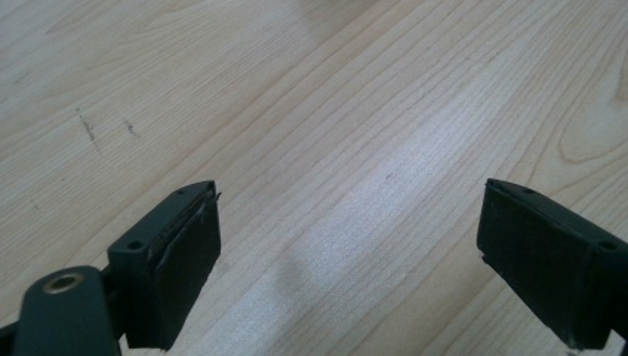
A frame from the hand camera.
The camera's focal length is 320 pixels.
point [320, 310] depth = 0.133m
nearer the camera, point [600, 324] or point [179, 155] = point [600, 324]
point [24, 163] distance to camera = 0.184m
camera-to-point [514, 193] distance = 0.084m
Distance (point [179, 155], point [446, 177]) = 0.135m
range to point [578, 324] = 0.067m
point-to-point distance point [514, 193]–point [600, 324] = 0.032m
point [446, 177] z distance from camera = 0.147m
